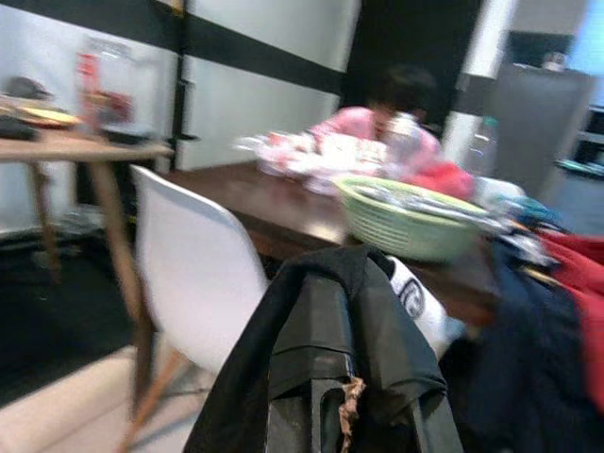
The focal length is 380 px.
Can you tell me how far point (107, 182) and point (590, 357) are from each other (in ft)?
3.728

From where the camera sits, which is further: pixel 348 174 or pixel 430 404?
pixel 348 174

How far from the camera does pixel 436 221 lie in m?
0.561

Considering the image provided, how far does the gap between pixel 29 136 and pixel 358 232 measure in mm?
859

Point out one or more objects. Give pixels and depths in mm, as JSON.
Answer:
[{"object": "garment", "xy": [321, 312], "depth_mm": 74}]

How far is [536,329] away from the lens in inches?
21.45

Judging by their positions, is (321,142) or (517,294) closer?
(517,294)

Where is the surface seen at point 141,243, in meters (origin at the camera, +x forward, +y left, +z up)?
(0.714, 0.298, -0.043)

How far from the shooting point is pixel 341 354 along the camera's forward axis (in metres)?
0.066

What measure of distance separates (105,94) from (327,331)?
1199mm

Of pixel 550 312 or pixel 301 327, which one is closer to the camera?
pixel 301 327

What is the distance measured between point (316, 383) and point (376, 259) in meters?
0.059

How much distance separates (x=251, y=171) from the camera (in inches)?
45.49

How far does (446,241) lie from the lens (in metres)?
0.587

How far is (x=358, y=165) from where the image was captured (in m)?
1.049

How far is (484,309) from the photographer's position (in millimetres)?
583

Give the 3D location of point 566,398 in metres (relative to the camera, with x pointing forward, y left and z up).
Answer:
(0.530, -0.368, -0.246)

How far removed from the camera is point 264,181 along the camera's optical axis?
104.3 cm
